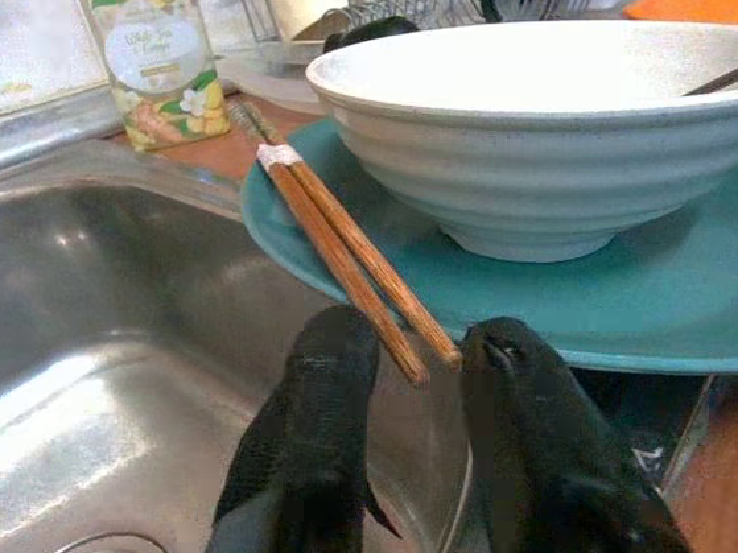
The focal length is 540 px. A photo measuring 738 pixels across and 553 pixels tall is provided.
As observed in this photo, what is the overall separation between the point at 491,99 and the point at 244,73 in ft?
0.97

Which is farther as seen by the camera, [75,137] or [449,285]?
[75,137]

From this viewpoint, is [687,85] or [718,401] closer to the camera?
[718,401]

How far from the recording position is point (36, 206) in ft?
1.17

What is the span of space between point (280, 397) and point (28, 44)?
48.3 cm

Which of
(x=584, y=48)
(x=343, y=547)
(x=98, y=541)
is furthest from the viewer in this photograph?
(x=98, y=541)

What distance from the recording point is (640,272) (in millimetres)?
180

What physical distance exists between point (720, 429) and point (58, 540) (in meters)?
0.35

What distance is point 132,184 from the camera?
1.119 feet

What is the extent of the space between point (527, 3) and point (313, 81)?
1.261 feet

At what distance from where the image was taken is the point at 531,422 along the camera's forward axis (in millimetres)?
68

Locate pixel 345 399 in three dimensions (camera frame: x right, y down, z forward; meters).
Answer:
(-0.003, 0.016, 0.071)

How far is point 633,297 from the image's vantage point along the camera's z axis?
0.17 meters

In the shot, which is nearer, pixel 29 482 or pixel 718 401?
pixel 718 401

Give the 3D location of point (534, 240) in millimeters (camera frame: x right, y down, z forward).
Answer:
(52, -11, 169)

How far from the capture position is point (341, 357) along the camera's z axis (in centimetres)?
7.9

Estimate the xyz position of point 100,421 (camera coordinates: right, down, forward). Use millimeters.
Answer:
(-192, 104, 380)

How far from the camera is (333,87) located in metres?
0.16

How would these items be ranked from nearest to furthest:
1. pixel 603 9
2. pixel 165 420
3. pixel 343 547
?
pixel 343 547
pixel 165 420
pixel 603 9

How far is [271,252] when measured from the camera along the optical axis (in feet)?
0.51

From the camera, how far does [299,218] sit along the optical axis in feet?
0.55

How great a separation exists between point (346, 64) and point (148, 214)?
186 millimetres

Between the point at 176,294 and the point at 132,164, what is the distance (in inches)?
3.64
